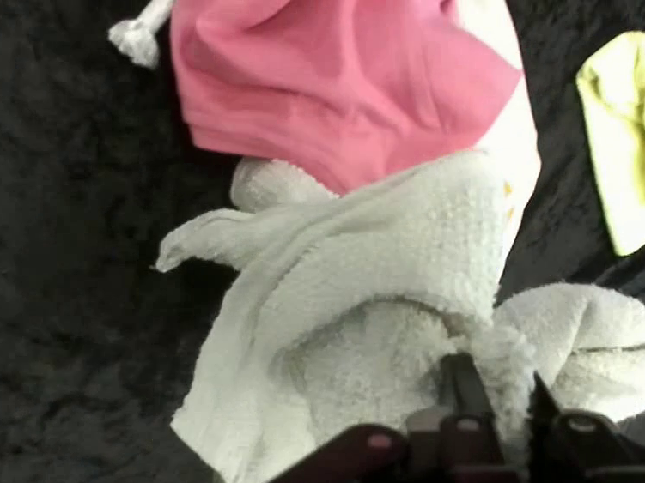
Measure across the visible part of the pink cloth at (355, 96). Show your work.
Physical size ≈ 17.1 cm
Endpoints: (180, 96), (509, 96)
Apparent size = 509 - 180 = 329 px
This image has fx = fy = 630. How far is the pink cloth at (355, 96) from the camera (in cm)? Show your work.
Depth = focal length * physical size / apparent size = 630 * 17.1 / 329 = 32.7 cm
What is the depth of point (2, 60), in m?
0.320
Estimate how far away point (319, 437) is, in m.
0.184
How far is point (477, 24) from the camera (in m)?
0.386
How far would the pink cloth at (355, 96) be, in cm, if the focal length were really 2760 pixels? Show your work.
Depth = focal length * physical size / apparent size = 2760 * 17.1 / 329 = 143.5 cm
